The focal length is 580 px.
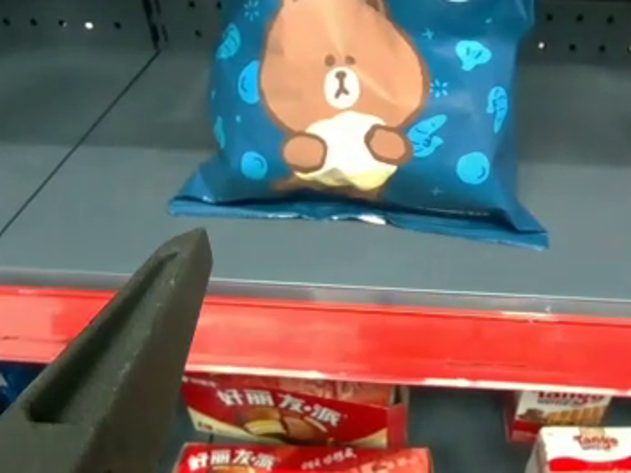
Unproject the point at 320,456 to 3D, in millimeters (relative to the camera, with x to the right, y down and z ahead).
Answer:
(6, 194, 506)

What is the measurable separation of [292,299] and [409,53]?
0.124m

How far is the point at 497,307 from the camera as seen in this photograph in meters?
0.258

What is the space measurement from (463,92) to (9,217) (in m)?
0.247

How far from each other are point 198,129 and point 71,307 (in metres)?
0.148

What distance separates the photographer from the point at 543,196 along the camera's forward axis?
1.022 feet

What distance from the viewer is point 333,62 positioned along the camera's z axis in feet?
0.845

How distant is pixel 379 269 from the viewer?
27.6 centimetres

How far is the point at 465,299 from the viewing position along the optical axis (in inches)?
10.22

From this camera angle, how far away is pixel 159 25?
0.477 metres

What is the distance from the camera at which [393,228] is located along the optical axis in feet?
0.972

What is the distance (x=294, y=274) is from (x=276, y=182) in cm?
4.5

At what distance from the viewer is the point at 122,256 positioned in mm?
300

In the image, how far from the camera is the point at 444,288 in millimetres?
263

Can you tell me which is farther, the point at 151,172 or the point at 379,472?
the point at 379,472

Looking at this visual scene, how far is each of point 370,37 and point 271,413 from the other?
0.434 m

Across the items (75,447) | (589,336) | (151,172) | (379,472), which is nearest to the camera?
(75,447)

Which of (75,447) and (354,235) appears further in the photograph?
(354,235)

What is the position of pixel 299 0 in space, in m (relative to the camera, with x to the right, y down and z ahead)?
(-0.005, -0.101, 0.257)

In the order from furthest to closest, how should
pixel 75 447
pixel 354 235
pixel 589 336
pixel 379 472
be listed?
pixel 379 472 > pixel 354 235 > pixel 589 336 > pixel 75 447

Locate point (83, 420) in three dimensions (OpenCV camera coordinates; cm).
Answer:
(-3.0, 2.4, 7.9)

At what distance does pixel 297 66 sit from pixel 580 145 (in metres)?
0.194

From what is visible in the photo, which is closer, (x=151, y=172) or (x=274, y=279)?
(x=274, y=279)
